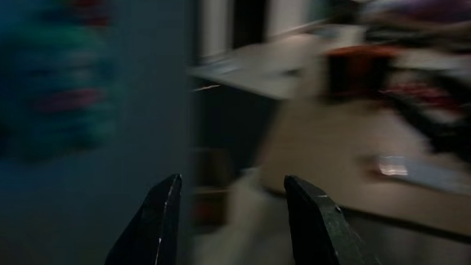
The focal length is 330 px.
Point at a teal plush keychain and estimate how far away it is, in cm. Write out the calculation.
Pixel: (57, 109)
Opposite edges: (49, 7), (61, 154)
Size in pixels = √((61 − 49)² + (154 − 7)²) = 147 px
Real size ≈ 10.8 cm
Distance = focal length × real size ÷ size in pixels = 330 × 10.8 ÷ 147 = 24.2 cm
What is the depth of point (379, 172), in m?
0.47
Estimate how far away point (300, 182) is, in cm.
10.2
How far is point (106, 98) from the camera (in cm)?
27.2
